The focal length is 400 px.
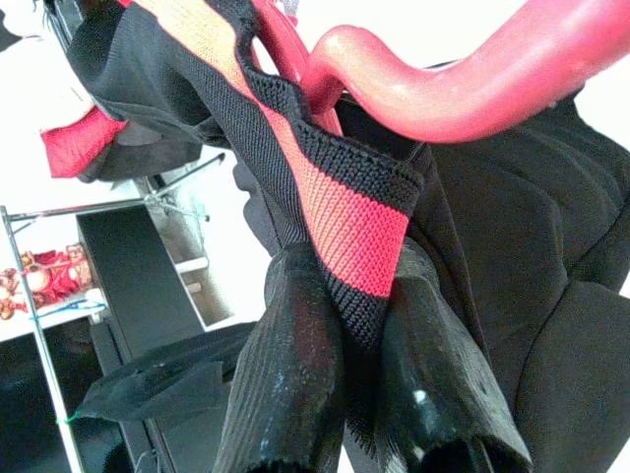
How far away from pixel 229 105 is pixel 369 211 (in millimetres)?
44

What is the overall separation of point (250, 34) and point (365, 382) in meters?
0.066

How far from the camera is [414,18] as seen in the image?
2.833 feet

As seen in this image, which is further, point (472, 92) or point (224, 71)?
point (224, 71)

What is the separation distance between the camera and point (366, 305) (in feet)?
0.210

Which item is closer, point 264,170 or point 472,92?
point 472,92

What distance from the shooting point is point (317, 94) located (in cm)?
7.2

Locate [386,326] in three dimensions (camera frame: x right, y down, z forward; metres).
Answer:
(0.011, 0.014, 0.063)

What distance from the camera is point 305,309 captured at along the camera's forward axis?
6.2 cm

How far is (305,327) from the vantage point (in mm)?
59

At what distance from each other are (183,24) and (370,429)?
95 millimetres

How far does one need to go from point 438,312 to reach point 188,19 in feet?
0.275

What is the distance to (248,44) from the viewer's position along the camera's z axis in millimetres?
76

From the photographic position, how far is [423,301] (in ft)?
0.209

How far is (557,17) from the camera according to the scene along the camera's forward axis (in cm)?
6.0

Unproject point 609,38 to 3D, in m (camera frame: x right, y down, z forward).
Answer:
(0.043, -0.029, 0.060)

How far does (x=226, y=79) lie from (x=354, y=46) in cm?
3.4

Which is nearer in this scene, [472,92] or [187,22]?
[472,92]

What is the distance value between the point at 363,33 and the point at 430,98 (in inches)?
0.64

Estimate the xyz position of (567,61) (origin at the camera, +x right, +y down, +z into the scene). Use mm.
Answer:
(37, -26, 60)

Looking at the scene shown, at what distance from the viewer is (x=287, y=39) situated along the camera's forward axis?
81mm
